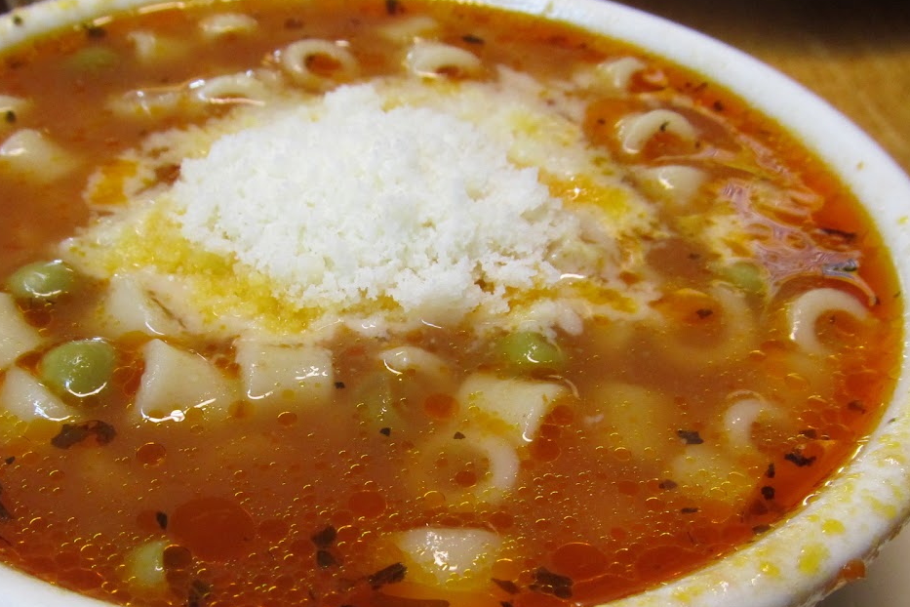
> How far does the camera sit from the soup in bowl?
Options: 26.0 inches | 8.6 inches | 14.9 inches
8.6 inches
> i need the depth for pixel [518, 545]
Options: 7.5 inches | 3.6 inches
7.5 inches
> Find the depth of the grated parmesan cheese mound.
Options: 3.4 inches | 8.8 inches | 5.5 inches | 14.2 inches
8.8 inches
